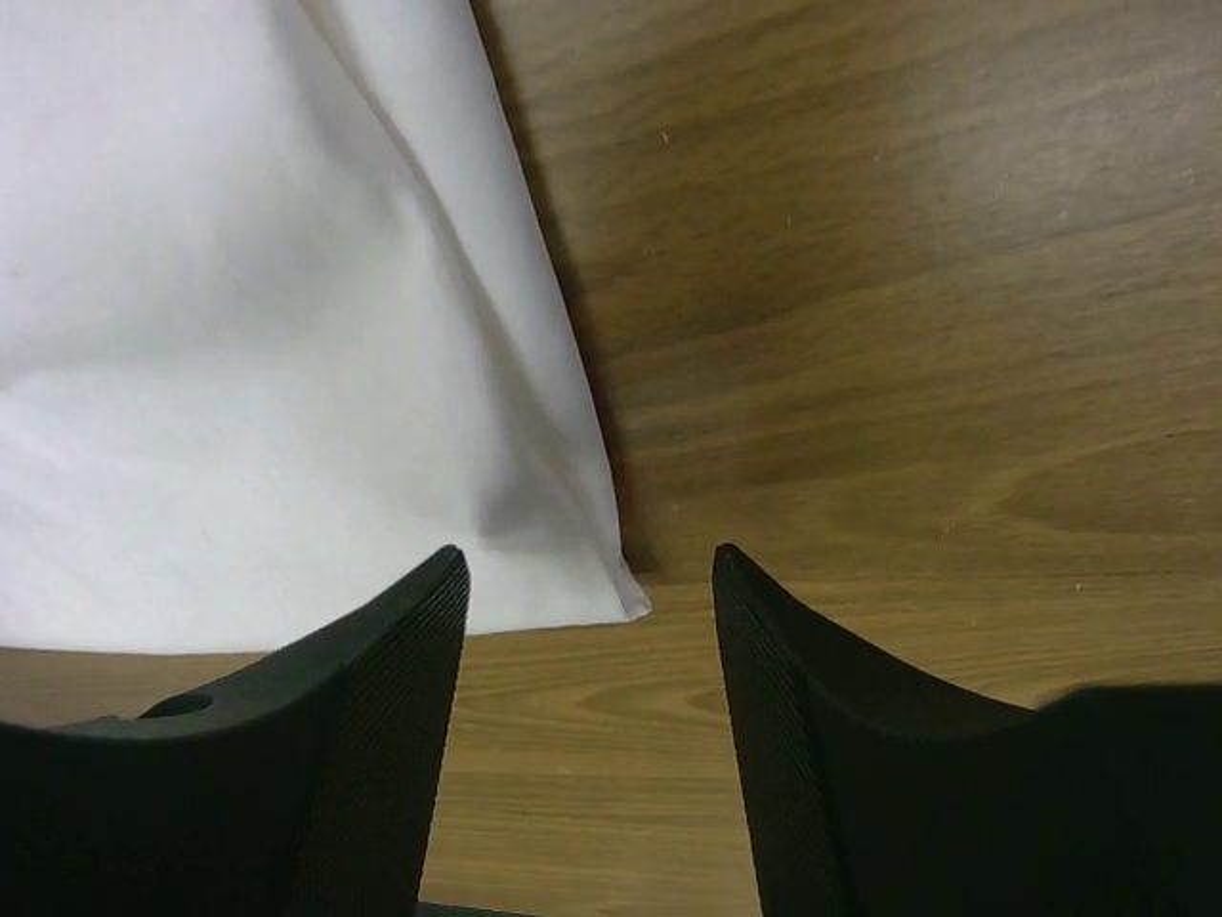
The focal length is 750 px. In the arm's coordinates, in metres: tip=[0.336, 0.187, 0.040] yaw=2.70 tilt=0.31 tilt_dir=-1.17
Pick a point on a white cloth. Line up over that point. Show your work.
White cloth: at (291, 367)
Spot straight below the gripper: (610, 493)
Offset right in the image ≈ -0.062 m
Offset up in the image ≈ 0.030 m
Image right, in the arm's axes = (cos(yaw), sin(yaw)) = (cos(2.70), sin(2.70)) = (-0.904, 0.427)
Image up, in the arm's axes = (-sin(yaw), cos(yaw)) = (-0.427, -0.904)
Move = offset right × image right + offset up × image up = -0.062 × (-0.904, 0.427) + 0.030 × (-0.427, -0.904) = (0.043, -0.054) m
New position = tip + move = (0.336, 0.187) + (0.043, -0.054) = (0.379, 0.133) m
Length of the move = √(0.043² + (-0.054)²) = 0.069 m
Lined up before the move (within 0.02 m)? 0.069 ≥ 0.02, so no
